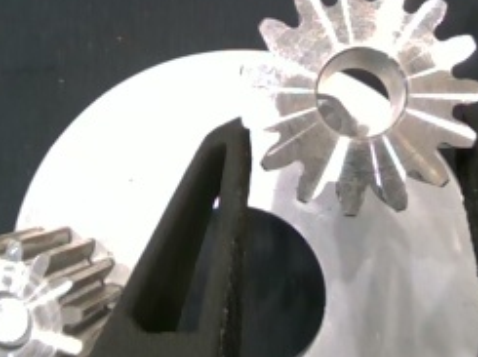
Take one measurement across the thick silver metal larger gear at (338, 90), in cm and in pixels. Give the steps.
Actual span ≈ 3.4 cm
Endpoints: (251, 82), (459, 103)
Apparent span = √((459 − 251)² + (103 − 82)²) = 209 px
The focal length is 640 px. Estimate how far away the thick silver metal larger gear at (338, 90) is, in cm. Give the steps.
Distance from the camera = focal length × actual span ÷ apparent span = 640 × 3.4 ÷ 209 = 10.4 cm
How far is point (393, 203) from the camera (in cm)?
10.7
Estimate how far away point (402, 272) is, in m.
0.172
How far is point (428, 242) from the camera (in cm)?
17.1
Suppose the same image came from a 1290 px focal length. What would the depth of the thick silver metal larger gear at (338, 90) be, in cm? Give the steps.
Distance from the camera = focal length × actual span ÷ apparent span = 1290 × 3.4 ÷ 209 = 21.0 cm
